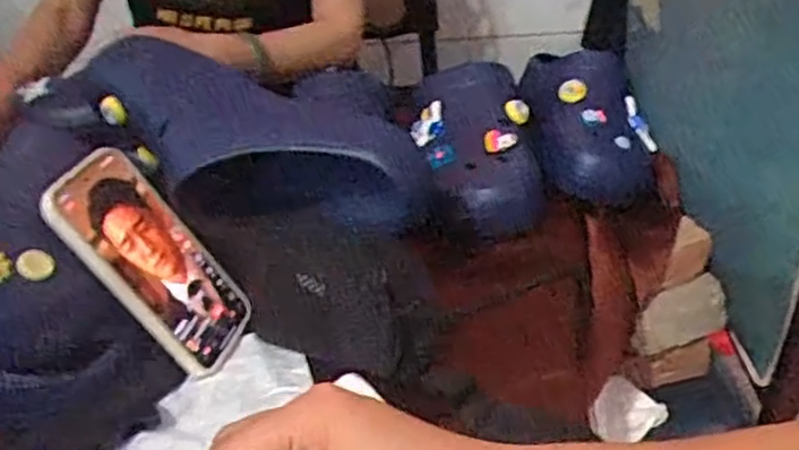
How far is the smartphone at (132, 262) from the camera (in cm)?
55.2
